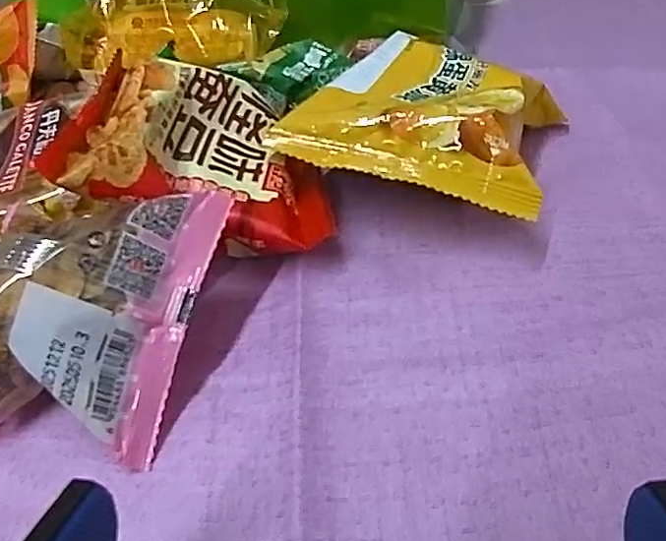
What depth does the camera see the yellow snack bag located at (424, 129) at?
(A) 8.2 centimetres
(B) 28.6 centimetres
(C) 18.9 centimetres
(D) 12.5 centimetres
(C) 18.9 centimetres
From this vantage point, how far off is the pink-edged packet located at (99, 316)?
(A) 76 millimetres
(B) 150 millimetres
(B) 150 millimetres
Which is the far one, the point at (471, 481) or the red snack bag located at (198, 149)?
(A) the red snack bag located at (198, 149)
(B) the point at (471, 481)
(A) the red snack bag located at (198, 149)
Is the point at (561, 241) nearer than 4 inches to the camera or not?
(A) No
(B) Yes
(A) No
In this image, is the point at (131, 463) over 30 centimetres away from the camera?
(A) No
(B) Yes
(A) No
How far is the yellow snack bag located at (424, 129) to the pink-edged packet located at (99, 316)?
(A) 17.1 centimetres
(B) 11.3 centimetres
(B) 11.3 centimetres
